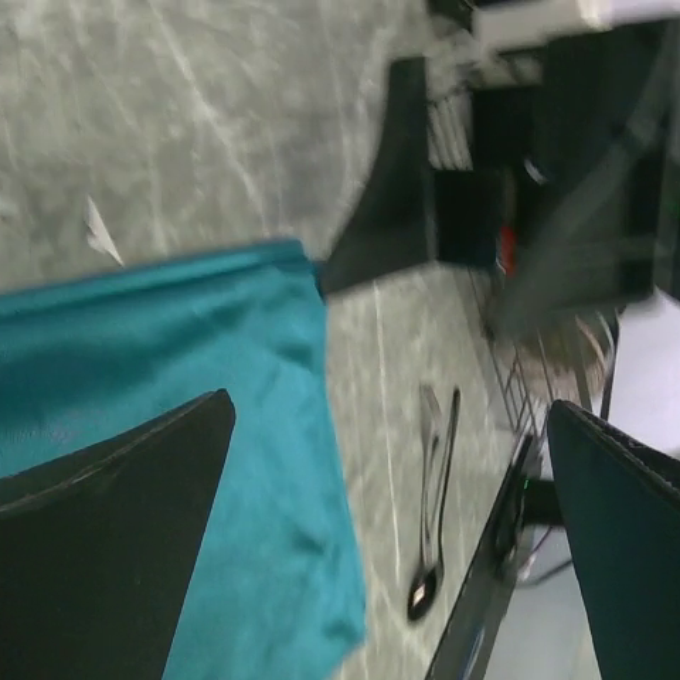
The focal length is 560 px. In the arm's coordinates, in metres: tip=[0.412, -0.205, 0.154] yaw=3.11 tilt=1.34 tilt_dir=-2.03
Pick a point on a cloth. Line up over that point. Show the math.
Cloth: pixel (68, 364)
Spot straight below the gripper: (96, 418)
Gap right in the image ≈ -0.018 m
Gap up in the image ≈ 0.017 m
Image right, in the arm's axes = (cos(yaw), sin(yaw)) = (cos(3.11), sin(3.11)) = (-1.000, 0.032)
Image up, in the arm's axes = (-sin(yaw), cos(yaw)) = (-0.032, -1.000)
Move = gap right * image right + gap up * image up = -0.018 * (-1.000, 0.032) + 0.017 * (-0.032, -1.000) = (0.017, -0.018) m
Goal = tip + move = (0.412, -0.205) + (0.017, -0.018) = (0.429, -0.223) m
Distance to move = sqrt(0.017^2 + (-0.018)^2) = 0.025 m
Lined up to begin with (within 0.02 m)? 0.025 >= 0.02, so no
